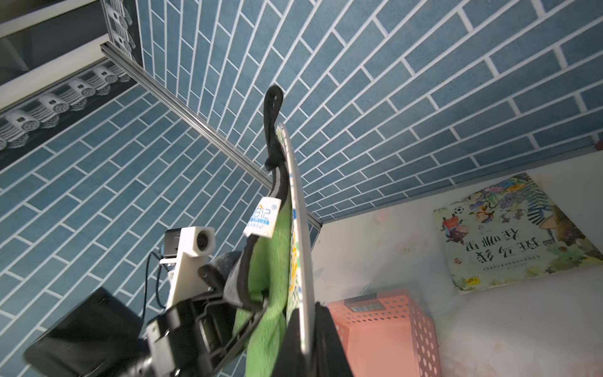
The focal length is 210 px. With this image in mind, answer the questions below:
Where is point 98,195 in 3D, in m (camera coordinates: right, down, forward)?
(-0.563, -0.001, 0.576)

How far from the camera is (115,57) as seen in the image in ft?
2.144

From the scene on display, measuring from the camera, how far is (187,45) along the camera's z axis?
0.554 metres

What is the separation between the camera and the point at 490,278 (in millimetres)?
340

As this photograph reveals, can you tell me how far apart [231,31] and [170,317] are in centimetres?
53.3

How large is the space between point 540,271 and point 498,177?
0.214 m

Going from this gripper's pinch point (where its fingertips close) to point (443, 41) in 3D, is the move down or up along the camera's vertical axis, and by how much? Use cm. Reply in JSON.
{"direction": "up", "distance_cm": 28.6}

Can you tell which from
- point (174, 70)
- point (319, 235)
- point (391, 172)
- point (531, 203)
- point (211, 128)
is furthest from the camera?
point (319, 235)

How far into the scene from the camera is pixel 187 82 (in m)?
0.657

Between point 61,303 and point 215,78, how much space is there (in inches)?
25.18

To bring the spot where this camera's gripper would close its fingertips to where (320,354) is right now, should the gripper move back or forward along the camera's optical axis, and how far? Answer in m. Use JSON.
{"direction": "back", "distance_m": 0.030}

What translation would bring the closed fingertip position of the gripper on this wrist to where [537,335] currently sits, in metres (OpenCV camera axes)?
(0.299, 0.117, 0.175)

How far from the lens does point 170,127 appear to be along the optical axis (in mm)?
723

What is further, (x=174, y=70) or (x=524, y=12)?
(x=174, y=70)

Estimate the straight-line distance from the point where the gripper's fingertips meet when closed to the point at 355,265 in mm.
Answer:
547

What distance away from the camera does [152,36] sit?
579 millimetres

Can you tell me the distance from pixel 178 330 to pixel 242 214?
0.623m

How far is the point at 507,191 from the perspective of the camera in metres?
0.406

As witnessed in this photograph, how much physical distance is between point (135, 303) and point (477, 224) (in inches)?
32.87

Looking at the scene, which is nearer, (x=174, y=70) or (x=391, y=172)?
(x=391, y=172)

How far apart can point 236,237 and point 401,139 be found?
0.605 m

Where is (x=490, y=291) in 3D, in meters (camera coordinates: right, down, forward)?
(0.295, 0.141, 0.335)

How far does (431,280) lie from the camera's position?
1.366 ft

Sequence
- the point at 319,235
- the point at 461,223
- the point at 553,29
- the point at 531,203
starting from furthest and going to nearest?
1. the point at 319,235
2. the point at 461,223
3. the point at 531,203
4. the point at 553,29

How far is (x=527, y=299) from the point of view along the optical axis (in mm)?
298

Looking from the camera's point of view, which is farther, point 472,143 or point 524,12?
point 472,143

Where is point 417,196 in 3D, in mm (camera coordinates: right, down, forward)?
(315, 2, 590)
